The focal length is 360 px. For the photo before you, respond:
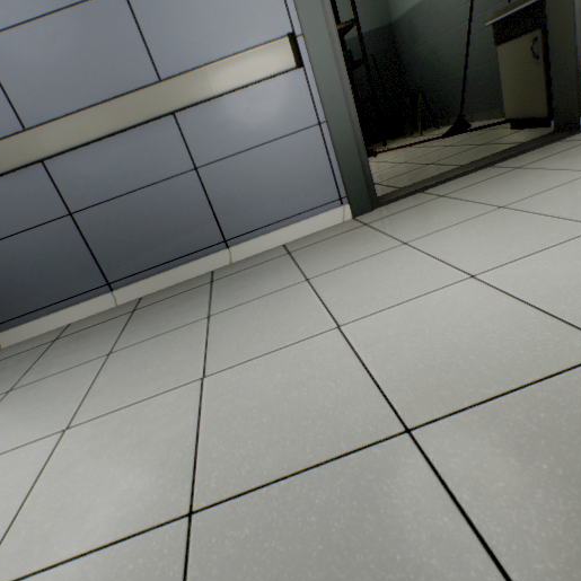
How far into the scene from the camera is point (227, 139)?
2.13 m

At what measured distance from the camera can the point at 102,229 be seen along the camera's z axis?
2.18 meters

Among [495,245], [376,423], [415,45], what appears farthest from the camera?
[415,45]

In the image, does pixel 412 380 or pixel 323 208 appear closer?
pixel 412 380

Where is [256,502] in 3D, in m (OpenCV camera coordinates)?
(-0.07, 0.44, 0.77)

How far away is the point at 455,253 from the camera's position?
59.1 inches

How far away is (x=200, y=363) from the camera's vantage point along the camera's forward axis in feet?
4.40

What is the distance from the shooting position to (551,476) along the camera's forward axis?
65cm

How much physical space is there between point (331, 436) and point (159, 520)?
417 mm

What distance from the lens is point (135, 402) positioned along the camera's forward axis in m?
1.25

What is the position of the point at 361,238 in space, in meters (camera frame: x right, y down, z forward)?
(0.39, -0.29, 2.01)

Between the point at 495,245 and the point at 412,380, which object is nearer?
the point at 412,380

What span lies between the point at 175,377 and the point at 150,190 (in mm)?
1334

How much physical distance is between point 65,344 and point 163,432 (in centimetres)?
130

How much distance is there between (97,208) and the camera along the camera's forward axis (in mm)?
2130

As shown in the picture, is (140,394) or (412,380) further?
(140,394)

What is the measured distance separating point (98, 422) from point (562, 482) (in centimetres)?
124

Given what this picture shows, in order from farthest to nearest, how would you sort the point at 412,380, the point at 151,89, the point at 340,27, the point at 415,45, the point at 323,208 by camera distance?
the point at 415,45 > the point at 340,27 > the point at 323,208 > the point at 151,89 > the point at 412,380

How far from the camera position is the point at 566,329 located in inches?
37.0

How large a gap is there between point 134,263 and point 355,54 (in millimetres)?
5095

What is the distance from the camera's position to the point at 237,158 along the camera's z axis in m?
2.18

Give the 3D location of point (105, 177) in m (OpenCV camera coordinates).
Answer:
(-1.12, -0.68, 2.08)

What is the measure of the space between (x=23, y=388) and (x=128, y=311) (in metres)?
0.66
